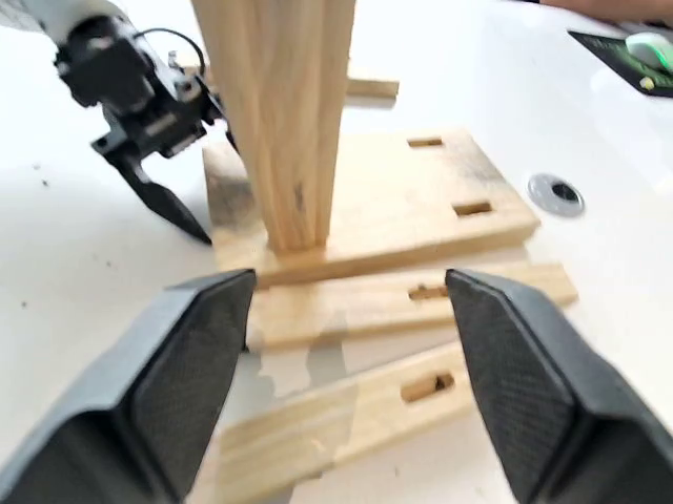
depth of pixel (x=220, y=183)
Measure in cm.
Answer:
About 22.8 centimeters
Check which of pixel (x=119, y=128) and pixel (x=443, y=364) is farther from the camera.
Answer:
Pixel (x=119, y=128)
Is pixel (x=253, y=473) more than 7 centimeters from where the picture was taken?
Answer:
Yes
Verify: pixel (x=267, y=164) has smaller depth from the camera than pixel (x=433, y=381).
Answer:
Yes
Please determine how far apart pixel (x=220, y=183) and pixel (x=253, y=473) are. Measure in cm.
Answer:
About 18.1 centimeters
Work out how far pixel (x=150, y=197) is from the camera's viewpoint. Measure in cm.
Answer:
About 20.9 centimeters
